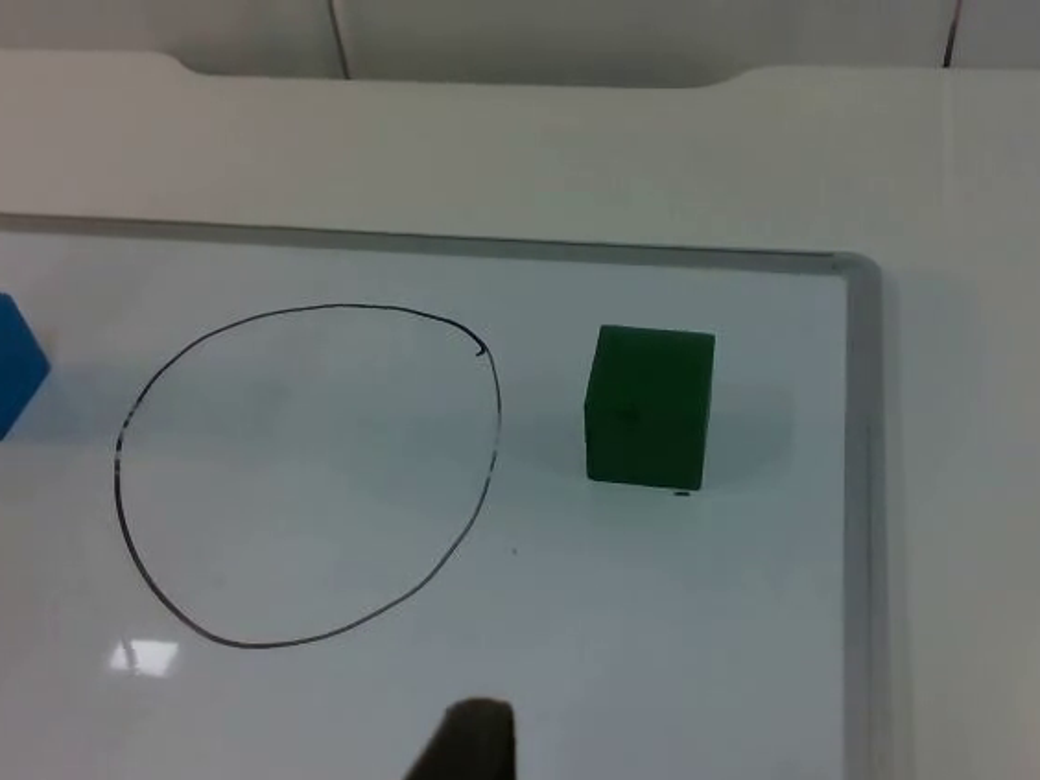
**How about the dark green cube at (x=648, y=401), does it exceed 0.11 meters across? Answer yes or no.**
no

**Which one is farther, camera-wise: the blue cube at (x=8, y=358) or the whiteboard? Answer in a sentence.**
Between the blue cube at (x=8, y=358) and the whiteboard, the object deeper in the scene is the blue cube.

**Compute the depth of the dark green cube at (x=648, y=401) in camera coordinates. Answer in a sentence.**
The distance between the camera and the dark green cube at (x=648, y=401) comes out to 0.452 meters.

